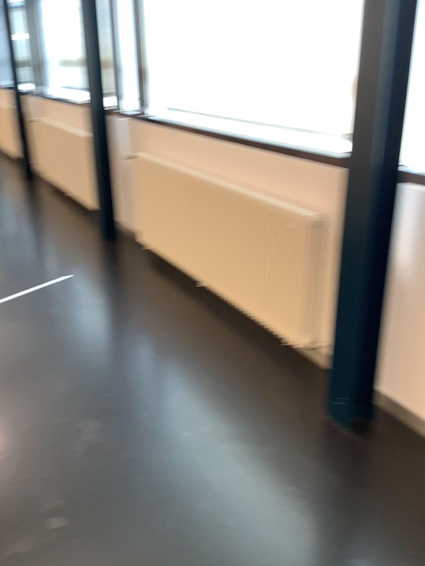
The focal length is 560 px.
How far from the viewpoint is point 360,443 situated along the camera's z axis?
2.43 meters

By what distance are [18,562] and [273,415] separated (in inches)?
49.0

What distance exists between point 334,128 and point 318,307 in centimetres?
73

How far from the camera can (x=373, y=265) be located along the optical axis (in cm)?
241

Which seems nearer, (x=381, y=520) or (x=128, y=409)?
(x=381, y=520)

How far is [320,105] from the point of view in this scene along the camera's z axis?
2.08 m

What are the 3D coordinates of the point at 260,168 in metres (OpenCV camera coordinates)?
(0.26, -0.62, 3.00)

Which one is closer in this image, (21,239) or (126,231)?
(126,231)

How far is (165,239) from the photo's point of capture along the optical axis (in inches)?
154

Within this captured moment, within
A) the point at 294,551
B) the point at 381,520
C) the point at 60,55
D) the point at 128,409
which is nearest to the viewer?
the point at 294,551

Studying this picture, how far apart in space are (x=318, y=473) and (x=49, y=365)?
1.59 metres

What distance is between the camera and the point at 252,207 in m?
2.92

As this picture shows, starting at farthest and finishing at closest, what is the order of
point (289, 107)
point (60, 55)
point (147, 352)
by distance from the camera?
1. point (60, 55)
2. point (147, 352)
3. point (289, 107)

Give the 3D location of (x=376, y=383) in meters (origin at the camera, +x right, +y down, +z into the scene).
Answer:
(0.75, 0.46, 2.56)

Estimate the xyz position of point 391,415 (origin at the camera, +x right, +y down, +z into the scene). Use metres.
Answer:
(0.81, 0.60, 2.52)

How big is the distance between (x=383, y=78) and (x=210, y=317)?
6.40ft

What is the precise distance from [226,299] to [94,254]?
174cm

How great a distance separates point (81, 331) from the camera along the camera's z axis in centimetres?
346

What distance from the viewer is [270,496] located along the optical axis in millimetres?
2137

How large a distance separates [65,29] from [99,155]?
1.06 m

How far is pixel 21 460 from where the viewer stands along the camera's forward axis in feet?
7.71

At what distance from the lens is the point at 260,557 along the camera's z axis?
6.16 feet

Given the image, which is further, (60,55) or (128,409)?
(60,55)
